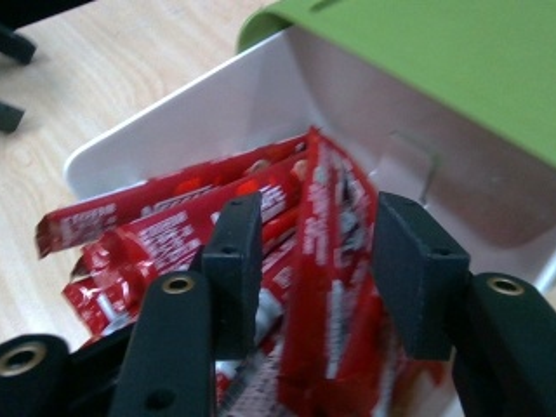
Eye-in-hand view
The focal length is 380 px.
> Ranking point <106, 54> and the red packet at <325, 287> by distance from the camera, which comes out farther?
point <106, 54>
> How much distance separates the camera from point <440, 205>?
about 7.6 inches
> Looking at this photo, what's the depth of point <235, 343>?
about 3.0 inches
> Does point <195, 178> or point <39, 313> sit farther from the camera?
point <39, 313>
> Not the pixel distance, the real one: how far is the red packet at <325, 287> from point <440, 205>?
about 4.0 inches
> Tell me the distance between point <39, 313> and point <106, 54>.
about 10.1 inches
